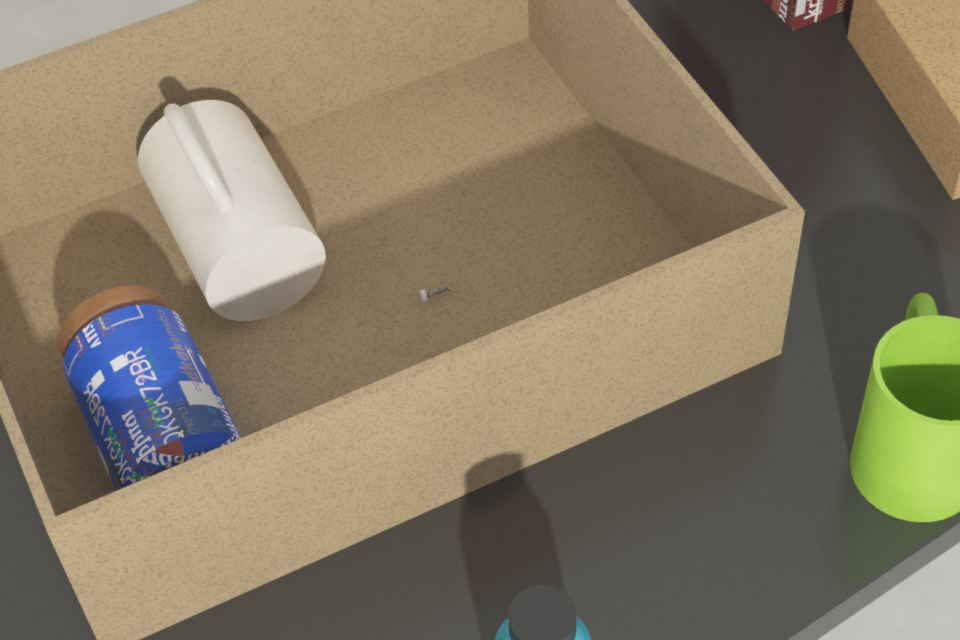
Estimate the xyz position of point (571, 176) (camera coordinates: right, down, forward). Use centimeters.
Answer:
(5.6, -8.8, 104.1)

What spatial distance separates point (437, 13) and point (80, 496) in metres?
0.374

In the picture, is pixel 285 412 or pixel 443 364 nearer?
pixel 443 364

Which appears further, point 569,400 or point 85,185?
point 85,185

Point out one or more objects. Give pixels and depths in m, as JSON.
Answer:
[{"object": "jar", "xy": [141, 384], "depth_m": 0.870}]

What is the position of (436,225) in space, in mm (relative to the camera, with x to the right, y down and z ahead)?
(-26, -57, 1020)

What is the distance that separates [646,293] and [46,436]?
0.342m

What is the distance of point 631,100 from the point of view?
0.998 meters

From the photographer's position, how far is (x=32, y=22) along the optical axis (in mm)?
2321

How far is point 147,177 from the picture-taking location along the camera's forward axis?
0.994 metres

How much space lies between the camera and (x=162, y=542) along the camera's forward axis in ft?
2.656

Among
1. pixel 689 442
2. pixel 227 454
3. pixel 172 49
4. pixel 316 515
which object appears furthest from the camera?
pixel 172 49

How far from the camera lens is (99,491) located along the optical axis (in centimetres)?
91.3

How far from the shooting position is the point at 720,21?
1125 mm

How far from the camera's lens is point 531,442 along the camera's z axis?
0.900 m

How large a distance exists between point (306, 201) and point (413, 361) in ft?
0.461

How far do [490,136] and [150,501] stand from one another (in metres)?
0.379

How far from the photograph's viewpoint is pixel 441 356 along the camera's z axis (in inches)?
32.04
